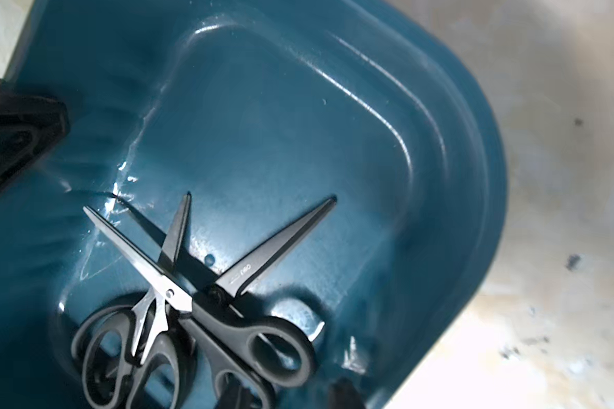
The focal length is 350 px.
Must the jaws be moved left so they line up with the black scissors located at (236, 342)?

Yes.

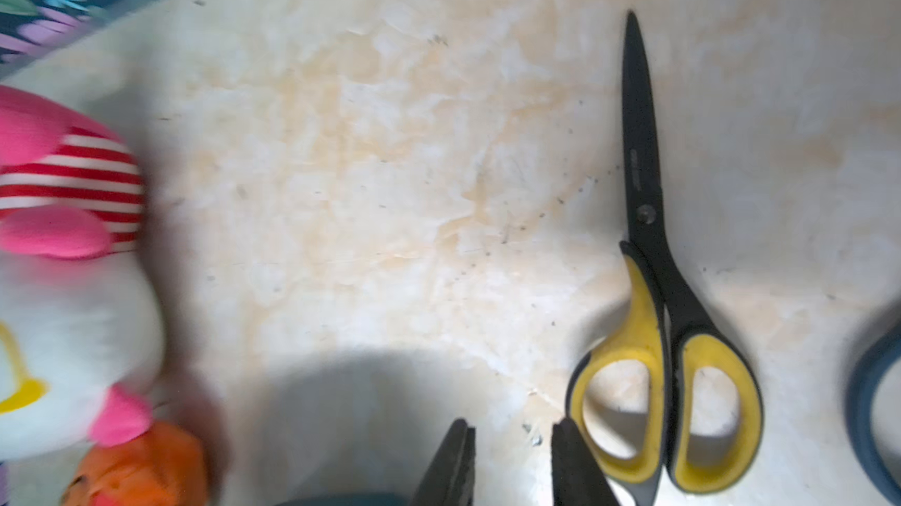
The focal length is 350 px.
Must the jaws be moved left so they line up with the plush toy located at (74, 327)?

Yes.

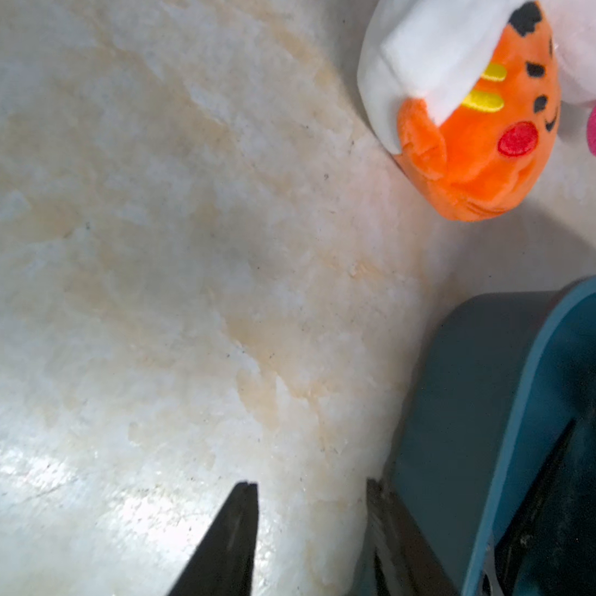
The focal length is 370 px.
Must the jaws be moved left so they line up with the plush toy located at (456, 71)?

No.

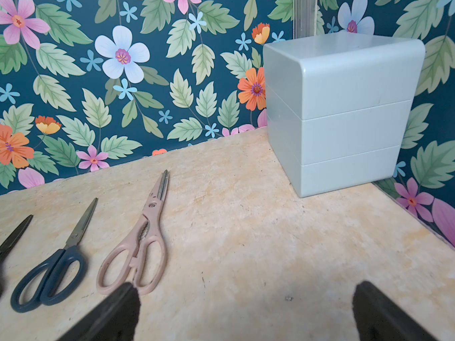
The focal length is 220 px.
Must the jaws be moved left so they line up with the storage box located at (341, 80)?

No.

